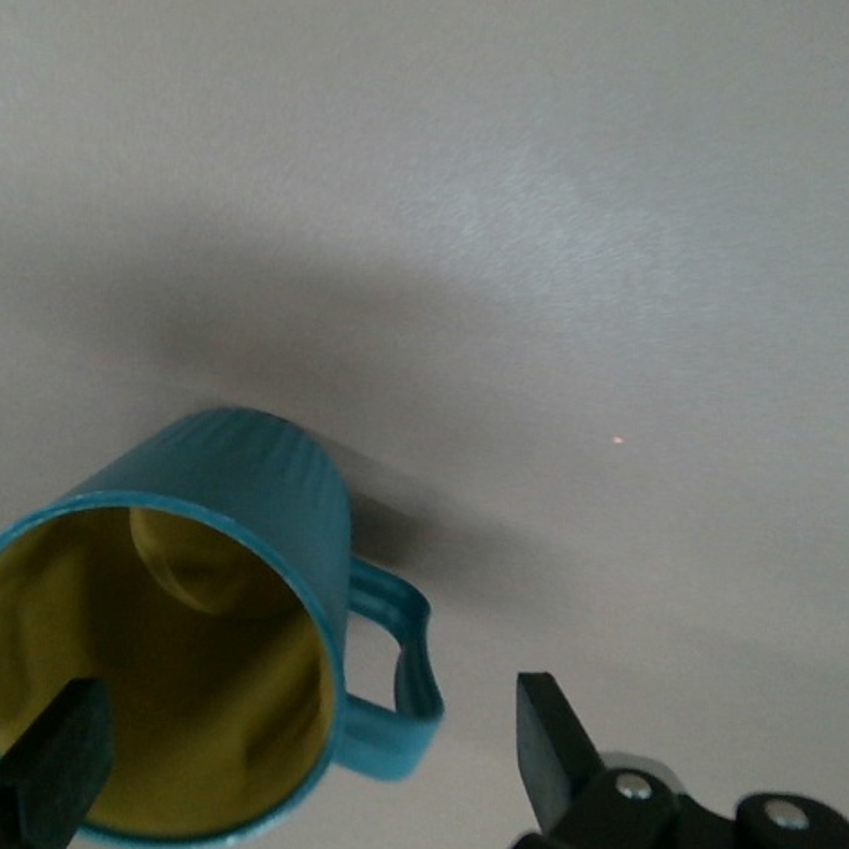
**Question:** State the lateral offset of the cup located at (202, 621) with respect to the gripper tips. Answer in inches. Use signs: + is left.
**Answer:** 1.6

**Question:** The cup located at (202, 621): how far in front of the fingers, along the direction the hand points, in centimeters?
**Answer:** 6.2

